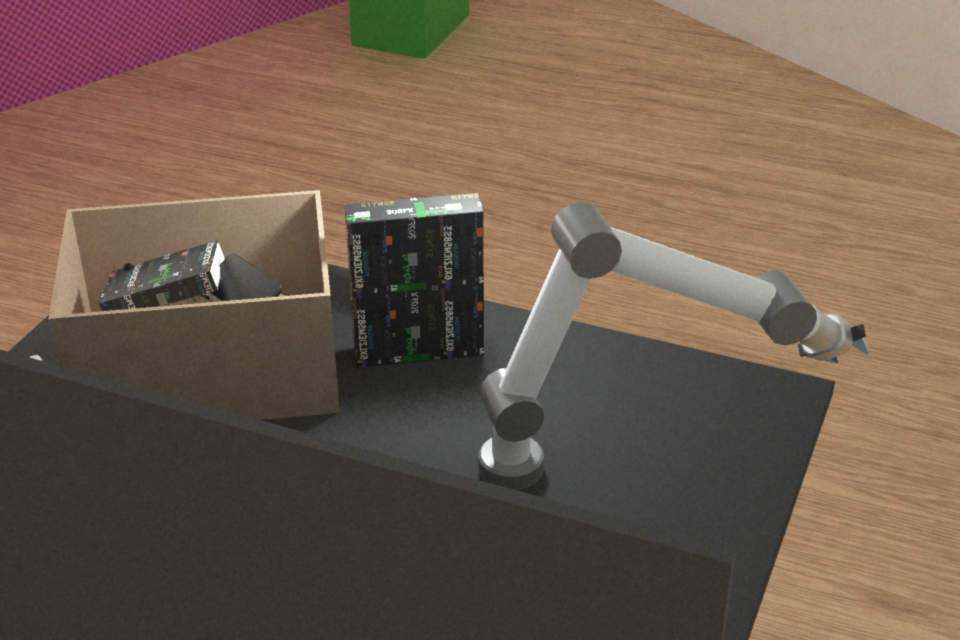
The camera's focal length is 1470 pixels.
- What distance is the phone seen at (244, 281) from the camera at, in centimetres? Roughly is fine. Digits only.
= 222
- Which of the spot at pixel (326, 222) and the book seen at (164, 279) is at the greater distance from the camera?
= spot at pixel (326, 222)
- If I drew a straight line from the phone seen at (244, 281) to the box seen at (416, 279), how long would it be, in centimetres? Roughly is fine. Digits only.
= 26
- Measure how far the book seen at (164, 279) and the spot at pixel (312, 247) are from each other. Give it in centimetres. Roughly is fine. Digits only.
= 29
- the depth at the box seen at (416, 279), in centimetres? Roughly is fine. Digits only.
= 227
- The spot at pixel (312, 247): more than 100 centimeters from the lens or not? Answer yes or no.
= Yes
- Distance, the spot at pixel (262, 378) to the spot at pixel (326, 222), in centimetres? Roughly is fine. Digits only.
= 224
